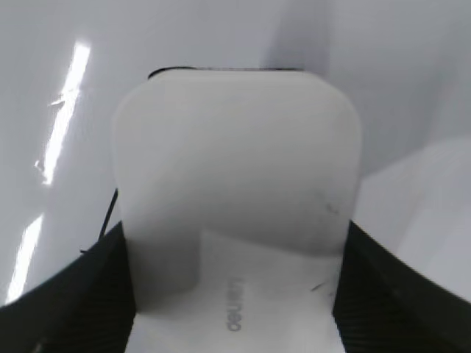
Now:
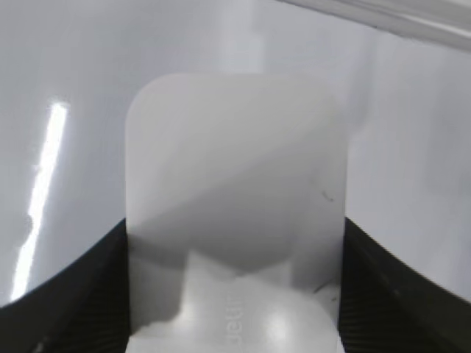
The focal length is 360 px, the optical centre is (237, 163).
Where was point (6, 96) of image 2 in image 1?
[36, 87]
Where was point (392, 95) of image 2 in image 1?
out of view
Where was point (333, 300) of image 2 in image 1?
moved
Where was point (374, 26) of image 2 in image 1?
out of view
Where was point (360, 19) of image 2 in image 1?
out of view
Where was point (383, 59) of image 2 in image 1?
out of view
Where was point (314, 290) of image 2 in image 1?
moved
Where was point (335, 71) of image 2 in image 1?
out of view
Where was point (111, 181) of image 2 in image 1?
hidden
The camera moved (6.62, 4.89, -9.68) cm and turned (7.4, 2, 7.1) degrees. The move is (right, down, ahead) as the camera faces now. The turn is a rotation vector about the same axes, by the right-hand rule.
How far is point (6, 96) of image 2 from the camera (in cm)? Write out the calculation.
In image 1: (36, 87)
Lens distortion: small
Corrected for the turn = (36, 87) rotated by (-7.4, -2, -7.1) degrees = (17, 160)
Shift in y = 160 − 96 = 64 px
Pixels from centre = 160 − 163 = -3 px
Depth = (focal length × move down − pixels from centre × move ahead) ÷ shift = (360 × 4.89 − (-3) × (-9.68)) ÷ 64 = (1760.4 − 29.04) ÷ 64 = 1731.36 ÷ 64 = 27.1 cm
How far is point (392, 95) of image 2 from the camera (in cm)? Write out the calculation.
In image 1: out of view, so can't triangulate
Estimated depth ≈ 24.8 cm
